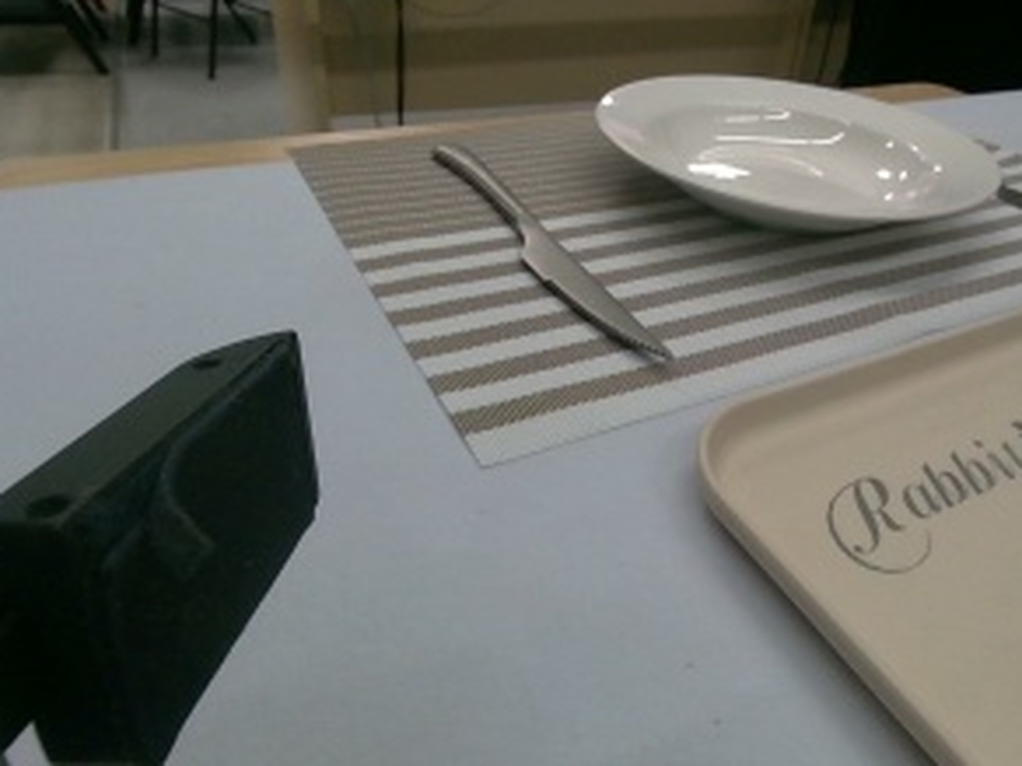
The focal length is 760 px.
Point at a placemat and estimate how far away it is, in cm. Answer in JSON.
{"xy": [771, 302], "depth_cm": 32.5}
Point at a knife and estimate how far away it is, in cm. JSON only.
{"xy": [551, 264], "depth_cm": 32.7}
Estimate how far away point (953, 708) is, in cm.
17.0
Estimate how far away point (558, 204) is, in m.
0.391
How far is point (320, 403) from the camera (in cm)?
24.5
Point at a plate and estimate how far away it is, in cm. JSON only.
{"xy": [799, 155], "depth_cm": 46.1}
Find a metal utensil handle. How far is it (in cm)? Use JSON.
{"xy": [453, 155], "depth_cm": 42.3}
